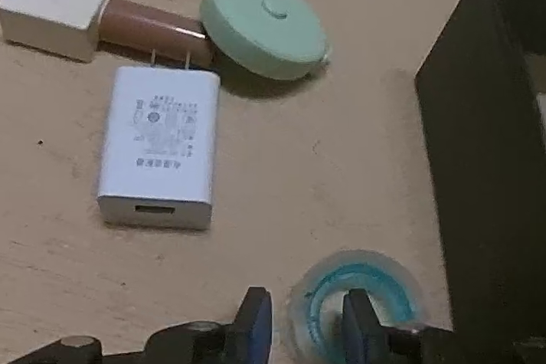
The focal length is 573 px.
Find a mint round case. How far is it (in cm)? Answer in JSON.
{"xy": [264, 35], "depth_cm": 19.6}
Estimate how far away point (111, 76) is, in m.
0.203
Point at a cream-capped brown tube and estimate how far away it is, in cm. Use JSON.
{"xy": [64, 9], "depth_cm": 18.9}
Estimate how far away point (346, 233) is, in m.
0.195
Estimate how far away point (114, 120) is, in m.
0.170
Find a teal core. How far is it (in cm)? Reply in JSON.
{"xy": [316, 305], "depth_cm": 17.3}
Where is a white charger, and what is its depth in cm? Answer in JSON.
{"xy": [159, 147], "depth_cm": 17.0}
